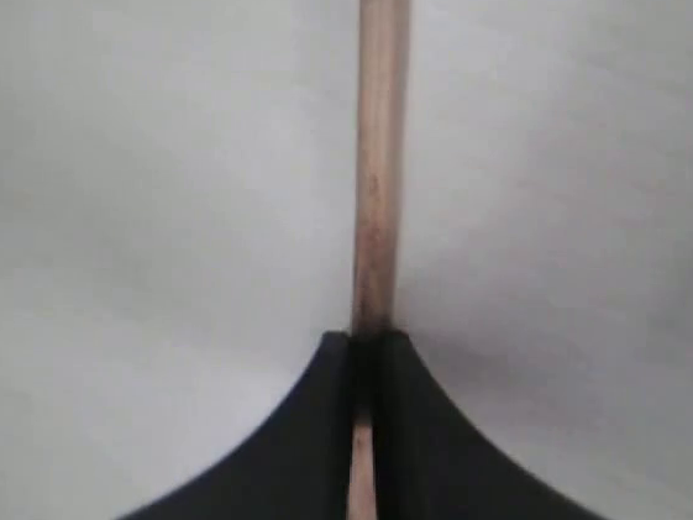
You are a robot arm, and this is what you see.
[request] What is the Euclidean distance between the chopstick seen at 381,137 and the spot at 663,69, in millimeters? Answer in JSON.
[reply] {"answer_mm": 40}
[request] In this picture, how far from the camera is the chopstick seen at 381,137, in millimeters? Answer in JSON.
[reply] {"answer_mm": 95}
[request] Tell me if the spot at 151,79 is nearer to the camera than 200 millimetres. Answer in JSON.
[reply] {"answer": true}
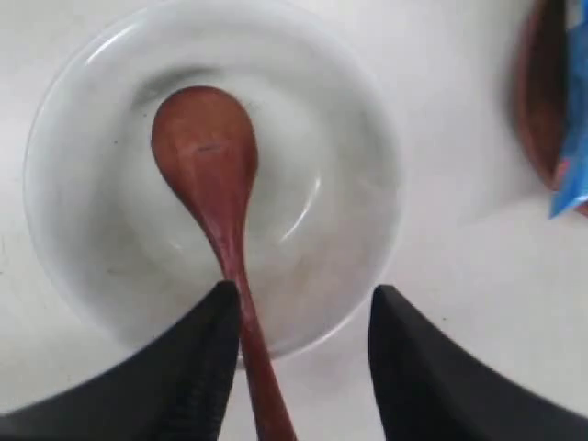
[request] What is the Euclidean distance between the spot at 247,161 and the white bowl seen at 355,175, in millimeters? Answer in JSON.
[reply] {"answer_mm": 53}
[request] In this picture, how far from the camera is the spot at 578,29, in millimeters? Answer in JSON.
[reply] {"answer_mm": 185}
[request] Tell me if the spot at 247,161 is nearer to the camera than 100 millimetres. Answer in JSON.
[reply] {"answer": false}
